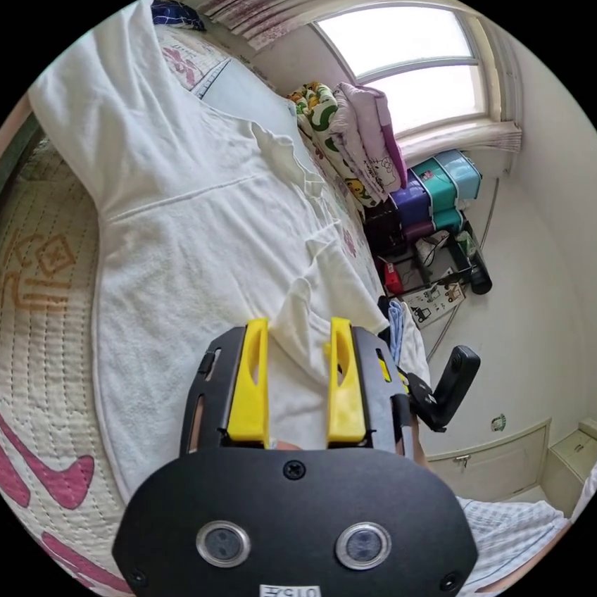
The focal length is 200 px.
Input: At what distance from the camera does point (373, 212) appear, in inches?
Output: about 80.2 in
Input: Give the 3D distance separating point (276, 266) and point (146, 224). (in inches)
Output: about 7.5 in
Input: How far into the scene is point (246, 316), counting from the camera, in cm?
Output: about 21.7 cm
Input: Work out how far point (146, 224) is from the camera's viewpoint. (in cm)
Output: about 13.0 cm
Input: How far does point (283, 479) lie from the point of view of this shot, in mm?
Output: about 40 mm
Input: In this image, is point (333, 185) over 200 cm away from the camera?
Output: no
